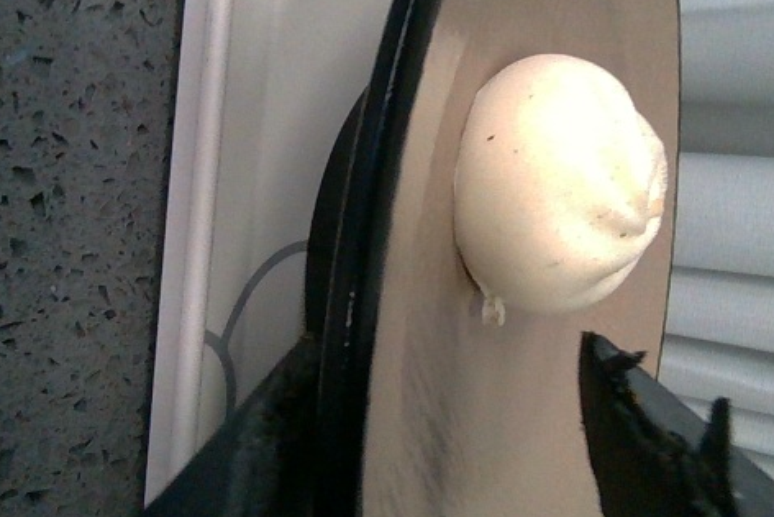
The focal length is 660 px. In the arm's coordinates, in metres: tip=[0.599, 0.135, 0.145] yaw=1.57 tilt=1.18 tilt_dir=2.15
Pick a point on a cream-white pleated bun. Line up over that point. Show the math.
Cream-white pleated bun: pixel (561, 173)
Where the gripper would land: (241, 329)
Offset right in the image ≈ 0.034 m
Offset up in the image ≈ 0.030 m
Image right, in the arm's axes = (cos(yaw), sin(yaw)) = (cos(1.57), sin(1.57)) = (0.001, 1.000)
Image up, in the arm's axes = (-sin(yaw), cos(yaw)) = (-1.000, 0.001)
Move = offset right × image right + offset up × image up = 0.034 × (0.001, 1.000) + 0.030 × (-1.000, 0.001) = (-0.030, 0.034) m
Goal = tip + move = (0.599, 0.135) + (-0.030, 0.034) = (0.569, 0.169) m
Length of the move = √((-0.030)² + 0.034²) = 0.045 m
Lined up before moving (within 0.02 m)? 0.045 ≥ 0.02, so no
